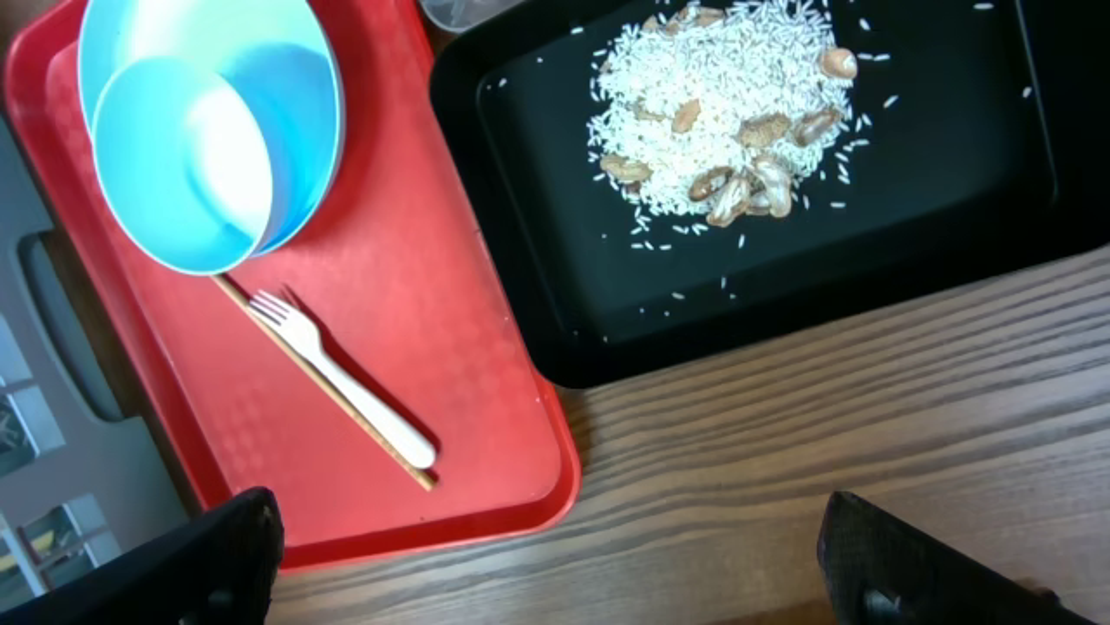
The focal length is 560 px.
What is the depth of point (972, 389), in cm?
28.8
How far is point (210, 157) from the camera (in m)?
0.36
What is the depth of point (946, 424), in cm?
29.5
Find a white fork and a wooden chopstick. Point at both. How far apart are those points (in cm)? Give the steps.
White fork: at (274, 313), depth ≈ 37.3 cm
Wooden chopstick: at (325, 384), depth ≈ 37.4 cm
Gap in the image plane ≈ 5.8 cm
Depth gap = 37.4 - 37.3 = 0.1 cm
Total distance = √(gap in the image plane² + depth gap²) = √(5.8² + 0.1²) = 5.8 cm
